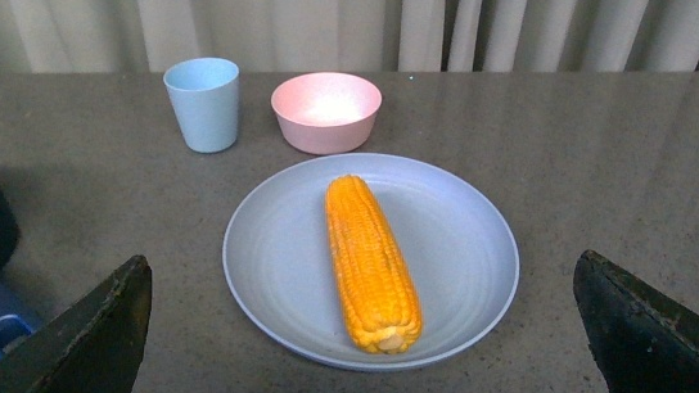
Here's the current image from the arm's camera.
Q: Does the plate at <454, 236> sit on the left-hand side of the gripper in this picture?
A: No
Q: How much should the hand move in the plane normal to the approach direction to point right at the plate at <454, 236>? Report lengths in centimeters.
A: Right 10.2 centimeters, then down 20.1 centimeters
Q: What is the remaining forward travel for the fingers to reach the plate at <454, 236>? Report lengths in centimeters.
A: Approximately 25.4 centimeters
